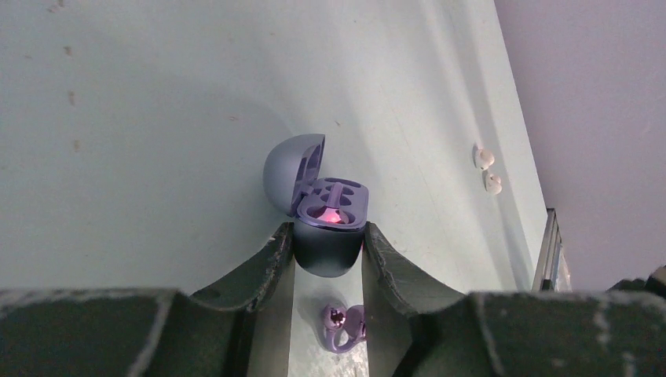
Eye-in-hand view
Measured from the camera, the closer of the point at <23, 99> and the point at <483, 43> is the point at <23, 99>.
The distance between the lens and the purple charging case at <327, 247> is 12.7 cm.
The point at <551, 52> is at a depth of 58.7 cm.
The camera sees the point at <356, 226> at a depth of 12.5 cm.
Taking depth into account, the point at <551, 52> and the purple charging case at <327, 247> are 65.3 cm apart.
A string stretched from the point at <429, 298> to the point at <483, 43> would measure 49.8 cm.
